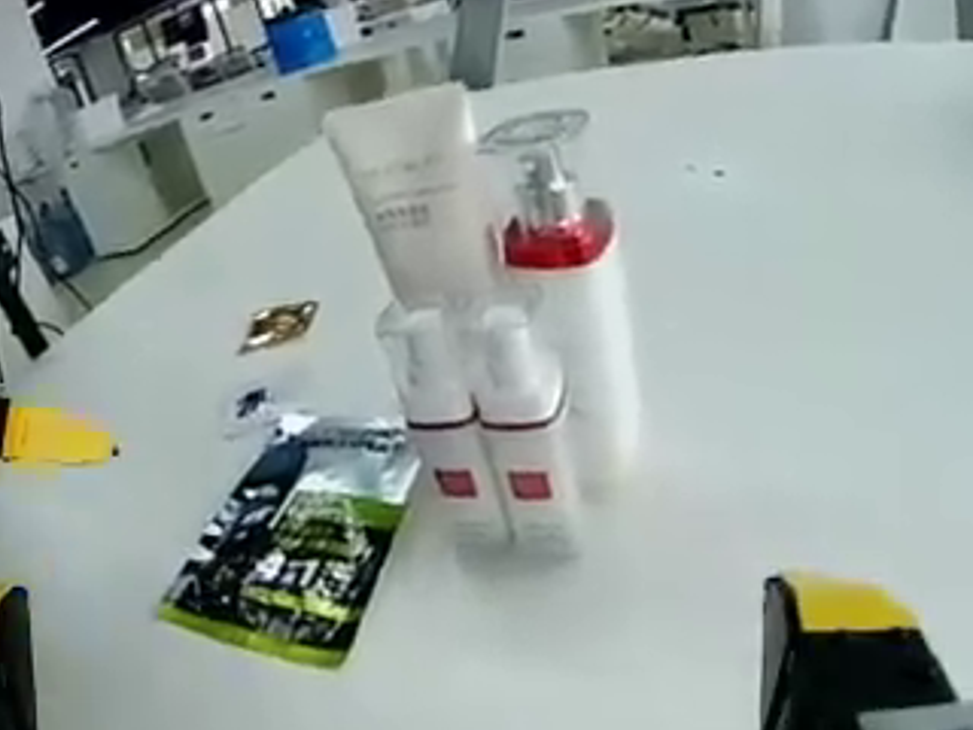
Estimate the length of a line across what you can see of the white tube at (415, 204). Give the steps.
True size ≈ 5.2 cm
Edges: (362, 218), (488, 185)
Apparent size = √((488 − 362)² + (218 − 185)²) = 130 px
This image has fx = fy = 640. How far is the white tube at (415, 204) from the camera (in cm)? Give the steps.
Depth = focal length × true size / apparent size = 640 × 5.2 / 130 = 25.6 cm
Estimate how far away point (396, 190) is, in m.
0.244
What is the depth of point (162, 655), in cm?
26.2
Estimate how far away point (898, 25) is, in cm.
94.8
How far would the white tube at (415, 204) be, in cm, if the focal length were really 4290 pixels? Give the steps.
Depth = focal length × true size / apparent size = 4290 × 5.2 / 130 = 171.6 cm
